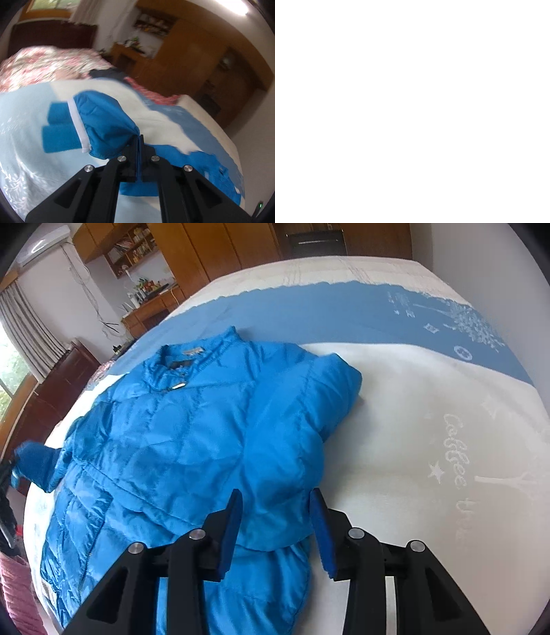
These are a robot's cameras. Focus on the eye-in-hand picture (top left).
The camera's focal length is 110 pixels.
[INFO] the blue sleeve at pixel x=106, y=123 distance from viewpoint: 11 cm
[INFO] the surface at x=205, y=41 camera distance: 133 cm
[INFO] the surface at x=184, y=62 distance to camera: 171 cm
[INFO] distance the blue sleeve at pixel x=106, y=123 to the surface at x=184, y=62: 209 cm
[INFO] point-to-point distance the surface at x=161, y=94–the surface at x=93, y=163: 212 cm
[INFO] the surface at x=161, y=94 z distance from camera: 217 cm
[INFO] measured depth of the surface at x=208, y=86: 183 cm
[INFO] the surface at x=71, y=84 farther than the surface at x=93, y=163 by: 14 cm
